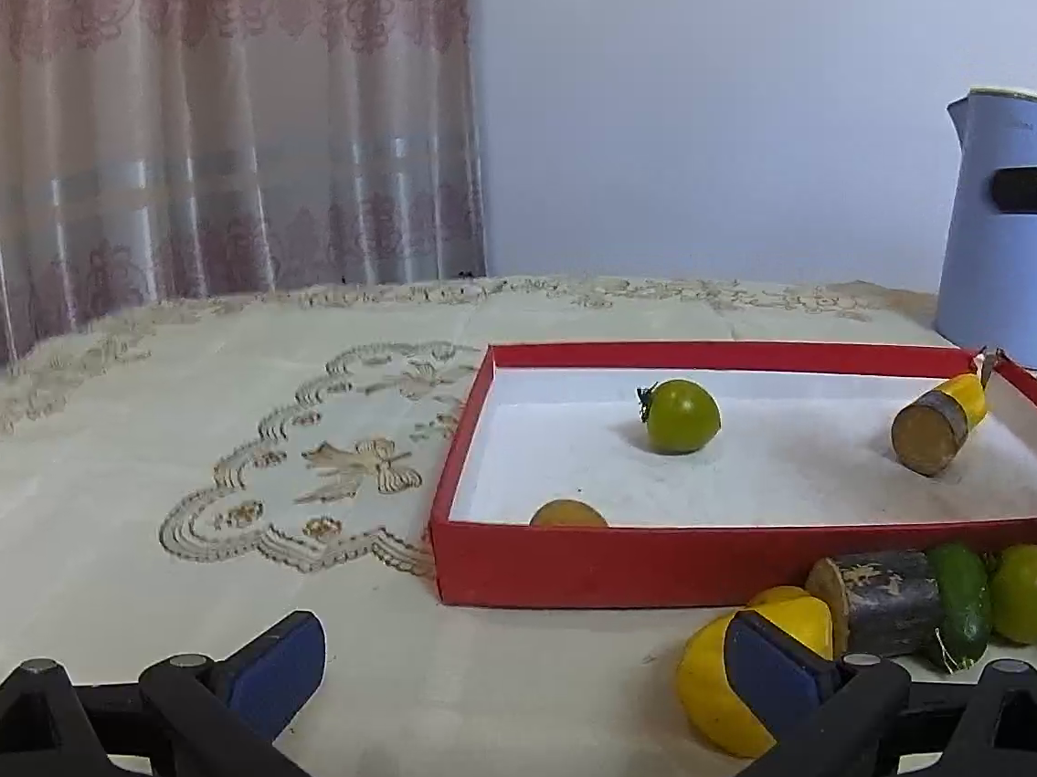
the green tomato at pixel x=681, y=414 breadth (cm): 3.5
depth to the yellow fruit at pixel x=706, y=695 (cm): 16.2
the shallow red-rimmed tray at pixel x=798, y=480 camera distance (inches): 11.6
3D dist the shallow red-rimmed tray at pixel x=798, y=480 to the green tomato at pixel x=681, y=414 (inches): 2.5
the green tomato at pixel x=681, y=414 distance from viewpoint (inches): 12.1
